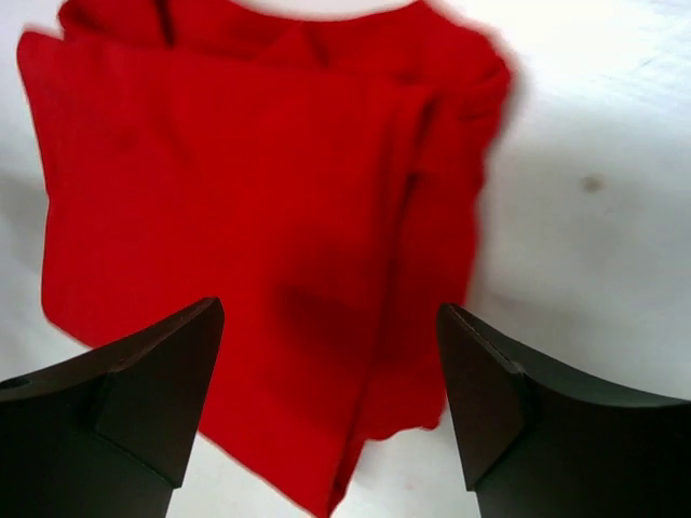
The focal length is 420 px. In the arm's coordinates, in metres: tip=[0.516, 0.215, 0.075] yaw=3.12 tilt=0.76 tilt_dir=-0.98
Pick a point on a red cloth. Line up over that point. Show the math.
Red cloth: at (343, 153)
Going straight down, the gripper lands at: (388, 272)
Error right in the image ~ -0.011 m
Error up in the image ~ 0.054 m
Image right, in the arm's axes = (cos(yaw), sin(yaw)) = (cos(3.12), sin(3.12)) = (-1.000, 0.022)
Image up, in the arm's axes = (-sin(yaw), cos(yaw)) = (-0.022, -1.000)
Move = error right * image right + error up * image up = -0.011 * (-1.000, 0.022) + 0.054 * (-0.022, -1.000) = (0.010, -0.054) m
Target = tip + move = (0.516, 0.215) + (0.010, -0.054) = (0.526, 0.161) m
Length of the move = sqrt(0.010**2 + (-0.054)**2) = 0.055 m
Lined up to begin with (within 0.02 m)? 0.055 >= 0.02, so no
